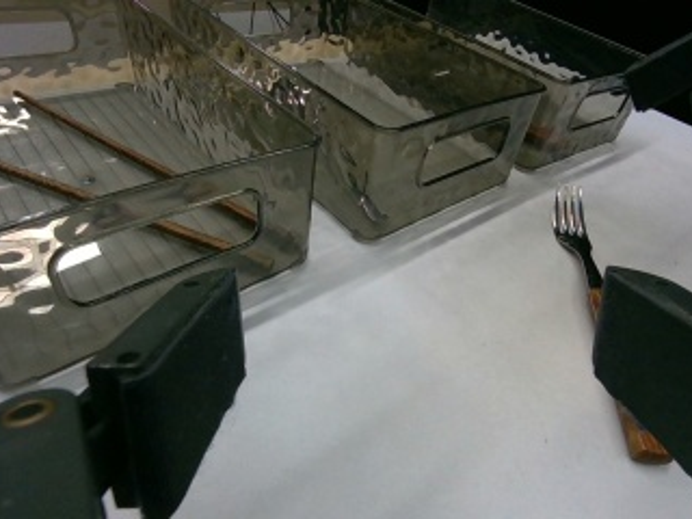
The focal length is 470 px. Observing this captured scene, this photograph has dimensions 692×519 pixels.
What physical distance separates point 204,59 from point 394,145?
13.0 centimetres

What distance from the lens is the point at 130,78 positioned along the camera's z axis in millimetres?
398

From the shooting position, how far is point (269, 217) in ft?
0.741

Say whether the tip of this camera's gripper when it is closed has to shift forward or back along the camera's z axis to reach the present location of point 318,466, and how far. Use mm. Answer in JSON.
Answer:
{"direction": "forward", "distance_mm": 70}

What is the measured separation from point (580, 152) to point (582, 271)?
0.566ft

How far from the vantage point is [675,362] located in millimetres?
71

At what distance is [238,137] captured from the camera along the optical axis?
0.925ft

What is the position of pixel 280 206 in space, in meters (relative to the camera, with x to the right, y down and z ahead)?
(-0.031, -0.025, 0.225)

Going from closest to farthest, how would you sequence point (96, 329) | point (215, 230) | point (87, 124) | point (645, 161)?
1. point (96, 329)
2. point (215, 230)
3. point (87, 124)
4. point (645, 161)

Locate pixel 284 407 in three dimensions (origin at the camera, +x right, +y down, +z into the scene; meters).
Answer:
(-0.026, 0.062, 0.200)

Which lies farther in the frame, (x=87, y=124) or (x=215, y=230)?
(x=87, y=124)

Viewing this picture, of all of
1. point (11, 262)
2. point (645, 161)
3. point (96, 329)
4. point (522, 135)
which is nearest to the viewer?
point (11, 262)

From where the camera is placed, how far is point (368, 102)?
43.7 centimetres

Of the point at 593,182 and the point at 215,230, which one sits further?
the point at 593,182

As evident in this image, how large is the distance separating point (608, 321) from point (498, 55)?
13.19 inches

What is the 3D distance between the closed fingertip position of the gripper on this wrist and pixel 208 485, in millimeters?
118

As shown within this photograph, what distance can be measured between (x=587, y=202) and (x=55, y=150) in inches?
14.97

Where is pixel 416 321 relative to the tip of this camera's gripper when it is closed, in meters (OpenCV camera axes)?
(0.018, 0.025, 0.131)

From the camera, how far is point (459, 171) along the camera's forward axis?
0.300 meters

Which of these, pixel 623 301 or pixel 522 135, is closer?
pixel 623 301

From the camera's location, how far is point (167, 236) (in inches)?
10.53

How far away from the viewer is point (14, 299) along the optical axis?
170 millimetres

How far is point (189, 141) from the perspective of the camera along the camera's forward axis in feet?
1.127

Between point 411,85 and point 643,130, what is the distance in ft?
0.851

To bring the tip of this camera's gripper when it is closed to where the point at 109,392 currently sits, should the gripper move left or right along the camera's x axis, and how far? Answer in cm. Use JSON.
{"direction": "left", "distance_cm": 5.0}

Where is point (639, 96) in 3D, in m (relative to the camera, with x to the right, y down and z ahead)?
(0.157, -0.087, 0.238)

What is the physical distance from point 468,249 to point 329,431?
5.92 inches
